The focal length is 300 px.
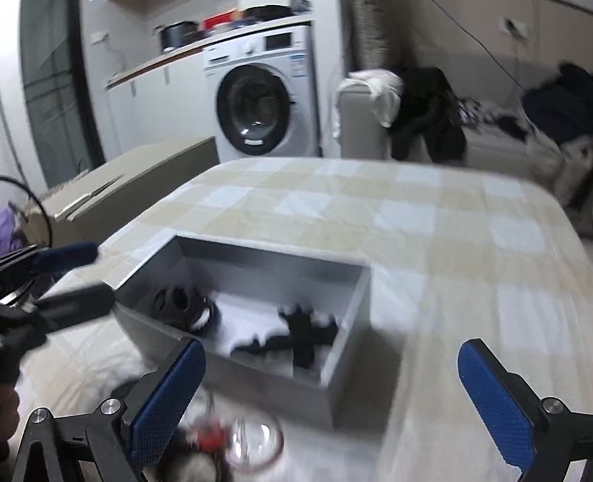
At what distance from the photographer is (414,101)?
3.557 ft

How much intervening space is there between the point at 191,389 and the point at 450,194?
435mm

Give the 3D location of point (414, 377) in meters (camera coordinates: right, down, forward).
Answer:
(0.081, 0.097, 0.187)

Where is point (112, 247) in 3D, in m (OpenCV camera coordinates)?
(-0.290, 0.007, 0.413)

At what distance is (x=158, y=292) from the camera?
25.3cm

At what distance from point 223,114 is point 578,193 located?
169.2cm

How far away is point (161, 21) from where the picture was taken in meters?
1.898

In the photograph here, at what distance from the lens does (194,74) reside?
5.049ft

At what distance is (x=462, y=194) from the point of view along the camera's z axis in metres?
0.409

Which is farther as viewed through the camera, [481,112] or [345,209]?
[481,112]

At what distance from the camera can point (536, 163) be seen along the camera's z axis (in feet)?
2.634

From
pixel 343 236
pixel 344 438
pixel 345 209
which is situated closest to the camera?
pixel 344 438

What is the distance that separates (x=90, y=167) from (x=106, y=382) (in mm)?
2430

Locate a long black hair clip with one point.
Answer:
(300, 333)

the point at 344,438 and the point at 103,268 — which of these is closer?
the point at 344,438

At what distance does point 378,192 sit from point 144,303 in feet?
1.153

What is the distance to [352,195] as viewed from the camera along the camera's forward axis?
1.448ft

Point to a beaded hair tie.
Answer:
(176, 301)

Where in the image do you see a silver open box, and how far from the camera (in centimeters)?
(275, 259), 23.7 centimeters

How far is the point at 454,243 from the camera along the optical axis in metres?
0.312
